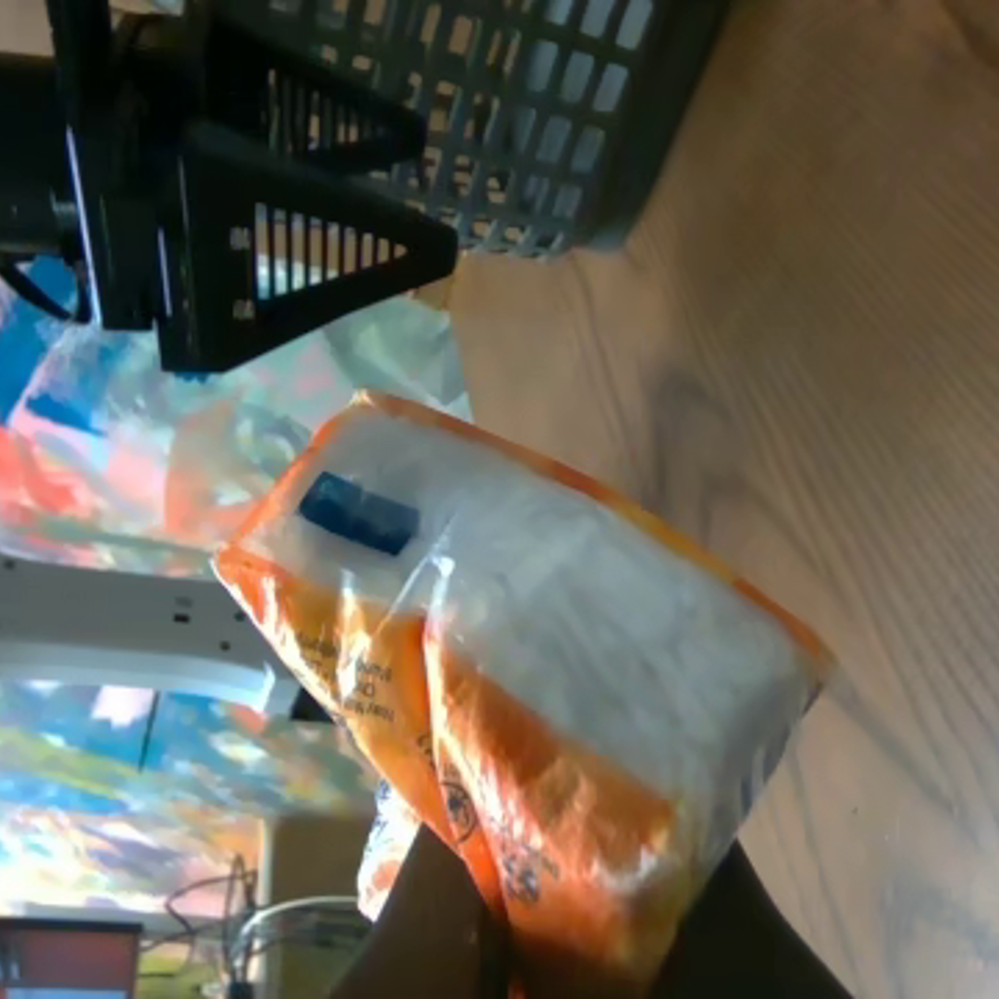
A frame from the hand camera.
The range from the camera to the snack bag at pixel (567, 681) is 7.2 cm.
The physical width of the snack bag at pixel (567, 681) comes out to 3.2 cm.
